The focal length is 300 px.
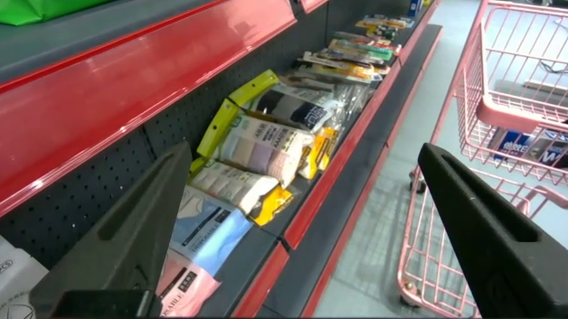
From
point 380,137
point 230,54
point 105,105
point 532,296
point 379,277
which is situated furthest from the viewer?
point 380,137

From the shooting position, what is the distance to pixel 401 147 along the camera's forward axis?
1477 millimetres

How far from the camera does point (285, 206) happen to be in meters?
0.60

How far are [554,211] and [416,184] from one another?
58.4 centimetres

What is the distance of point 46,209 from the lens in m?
0.47

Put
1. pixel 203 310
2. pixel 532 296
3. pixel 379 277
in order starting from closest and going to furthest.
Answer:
pixel 532 296, pixel 203 310, pixel 379 277

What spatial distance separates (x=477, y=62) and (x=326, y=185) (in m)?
0.43

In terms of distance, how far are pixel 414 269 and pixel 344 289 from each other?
0.847 feet

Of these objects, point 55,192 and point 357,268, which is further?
point 357,268

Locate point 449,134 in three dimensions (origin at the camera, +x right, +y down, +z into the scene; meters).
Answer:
(0.908, -0.138, 1.629)

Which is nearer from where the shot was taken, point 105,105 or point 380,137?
point 105,105

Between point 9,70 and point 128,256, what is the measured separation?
109 mm

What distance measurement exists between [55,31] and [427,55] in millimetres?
2001

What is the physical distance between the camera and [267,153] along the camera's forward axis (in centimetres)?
62.9

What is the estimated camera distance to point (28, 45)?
14.2 centimetres

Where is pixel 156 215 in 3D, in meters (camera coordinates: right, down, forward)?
(-0.040, 0.017, 0.093)

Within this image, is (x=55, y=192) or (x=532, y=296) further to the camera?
(x=55, y=192)

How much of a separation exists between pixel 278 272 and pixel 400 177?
96.7cm

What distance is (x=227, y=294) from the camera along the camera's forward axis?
18.61 inches

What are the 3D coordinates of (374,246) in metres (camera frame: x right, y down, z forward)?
(0.336, 0.320, 1.095)

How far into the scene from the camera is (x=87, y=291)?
6.4 cm

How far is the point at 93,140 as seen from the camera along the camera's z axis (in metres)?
0.14

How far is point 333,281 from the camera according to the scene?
1.00 metres
